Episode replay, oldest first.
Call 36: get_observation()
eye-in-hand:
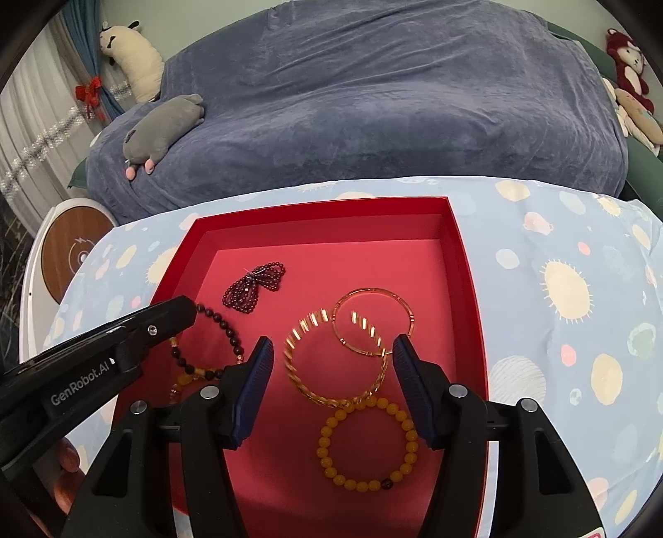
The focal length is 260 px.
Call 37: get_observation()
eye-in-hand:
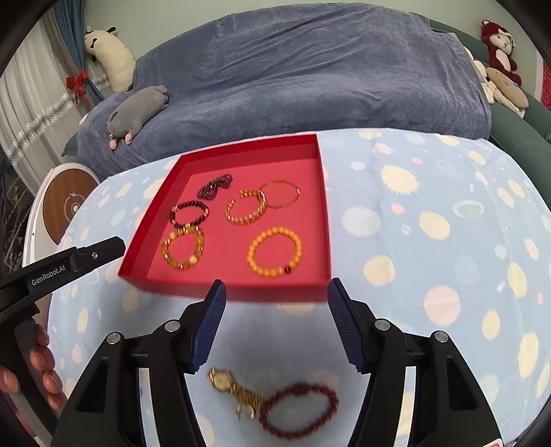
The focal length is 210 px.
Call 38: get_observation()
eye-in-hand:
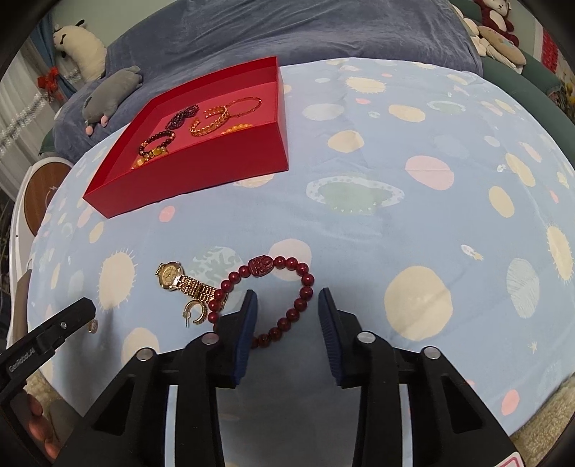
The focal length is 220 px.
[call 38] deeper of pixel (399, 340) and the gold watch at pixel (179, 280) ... gold watch at pixel (179, 280)
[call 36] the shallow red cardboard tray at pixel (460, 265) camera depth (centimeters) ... 15.5
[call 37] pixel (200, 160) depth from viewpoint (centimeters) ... 35.0
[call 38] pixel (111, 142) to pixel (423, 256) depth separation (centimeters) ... 24.9
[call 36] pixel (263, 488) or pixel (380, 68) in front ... pixel (263, 488)
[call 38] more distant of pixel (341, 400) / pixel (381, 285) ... pixel (381, 285)
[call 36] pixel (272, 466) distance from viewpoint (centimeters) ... 13.4
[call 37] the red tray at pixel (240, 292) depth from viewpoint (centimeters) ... 18.3
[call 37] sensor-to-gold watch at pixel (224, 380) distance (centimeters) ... 16.0
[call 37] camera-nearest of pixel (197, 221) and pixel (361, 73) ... pixel (197, 221)
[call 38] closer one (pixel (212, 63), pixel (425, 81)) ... pixel (425, 81)
